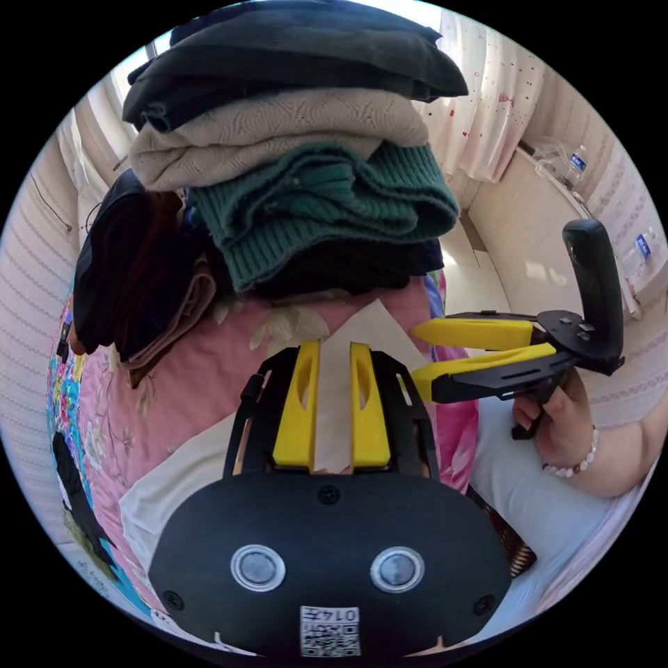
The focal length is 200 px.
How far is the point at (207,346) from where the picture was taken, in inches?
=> 10.5 in
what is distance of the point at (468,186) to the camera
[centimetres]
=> 107.6 cm
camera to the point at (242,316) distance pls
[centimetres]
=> 27.7 cm
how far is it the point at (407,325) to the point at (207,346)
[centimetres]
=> 30.2 cm
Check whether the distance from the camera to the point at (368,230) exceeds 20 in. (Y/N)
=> N
